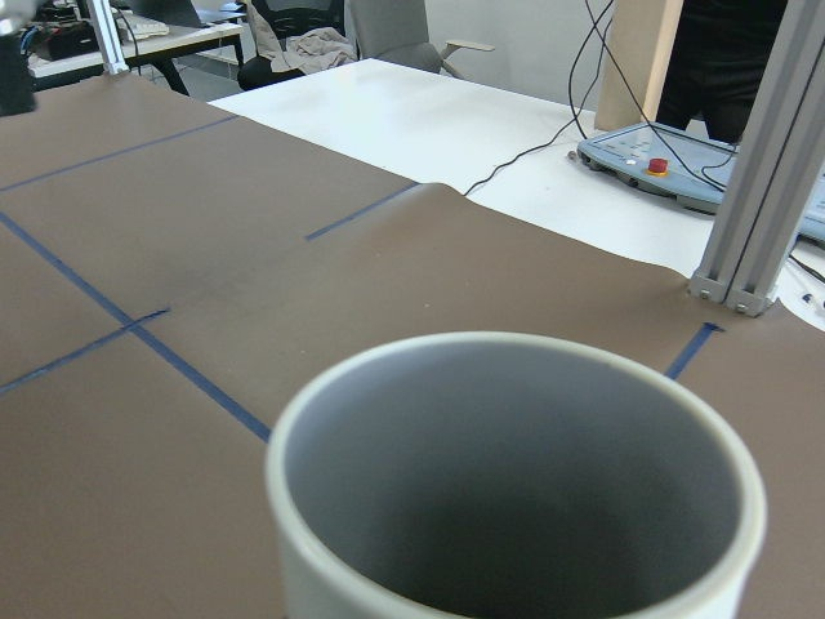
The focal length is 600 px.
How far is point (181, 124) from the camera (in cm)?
97.7
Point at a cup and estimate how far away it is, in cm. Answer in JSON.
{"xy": [487, 476], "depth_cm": 14.8}
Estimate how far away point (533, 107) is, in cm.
134.3
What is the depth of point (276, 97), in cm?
142.0
